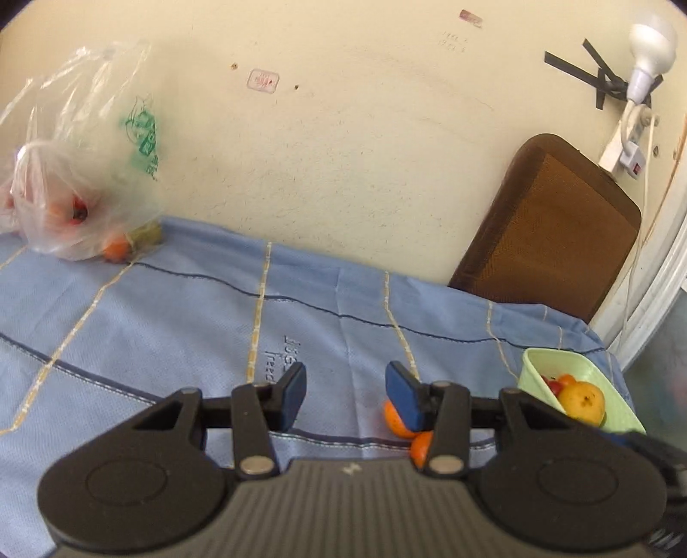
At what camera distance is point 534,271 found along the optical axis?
17.72 inches

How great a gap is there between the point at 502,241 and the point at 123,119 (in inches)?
20.01

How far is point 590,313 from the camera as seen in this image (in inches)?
21.13

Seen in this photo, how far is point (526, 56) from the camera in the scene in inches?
11.15

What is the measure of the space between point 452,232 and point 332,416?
30.6 centimetres

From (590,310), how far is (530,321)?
22.9 cm

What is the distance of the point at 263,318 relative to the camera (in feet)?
0.972

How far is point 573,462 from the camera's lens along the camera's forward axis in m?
0.051

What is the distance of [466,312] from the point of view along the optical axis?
1.406ft

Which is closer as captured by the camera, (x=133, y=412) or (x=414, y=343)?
(x=133, y=412)

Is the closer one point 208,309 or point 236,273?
point 208,309

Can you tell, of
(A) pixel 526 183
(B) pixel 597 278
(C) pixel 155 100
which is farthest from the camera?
(B) pixel 597 278

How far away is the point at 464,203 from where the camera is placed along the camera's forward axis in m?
0.400

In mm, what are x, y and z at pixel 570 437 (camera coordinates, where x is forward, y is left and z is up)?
(59, -53, -35)

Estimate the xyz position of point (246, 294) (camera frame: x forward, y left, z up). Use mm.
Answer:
(319, 108, 1)

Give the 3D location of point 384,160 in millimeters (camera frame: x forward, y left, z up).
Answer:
(362, -40, 163)

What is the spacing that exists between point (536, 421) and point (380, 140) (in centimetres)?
34.9

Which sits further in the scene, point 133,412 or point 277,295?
point 277,295

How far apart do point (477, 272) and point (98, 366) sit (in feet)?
1.519

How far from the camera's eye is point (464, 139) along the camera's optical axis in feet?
1.150

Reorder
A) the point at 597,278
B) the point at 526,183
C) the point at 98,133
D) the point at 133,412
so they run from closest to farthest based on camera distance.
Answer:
1. the point at 133,412
2. the point at 98,133
3. the point at 526,183
4. the point at 597,278

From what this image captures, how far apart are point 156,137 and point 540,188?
1.649 ft

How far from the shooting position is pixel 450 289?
0.438 m
